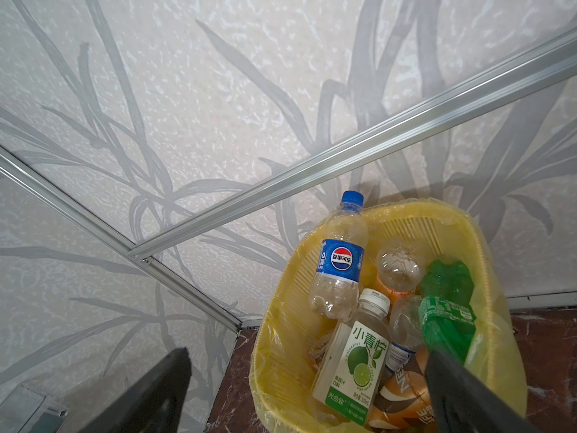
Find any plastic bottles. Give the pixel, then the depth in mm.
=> (358, 355), 299 mm
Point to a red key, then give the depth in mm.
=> I can't spot any red key.
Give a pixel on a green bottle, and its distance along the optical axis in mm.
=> (447, 301), 262 mm
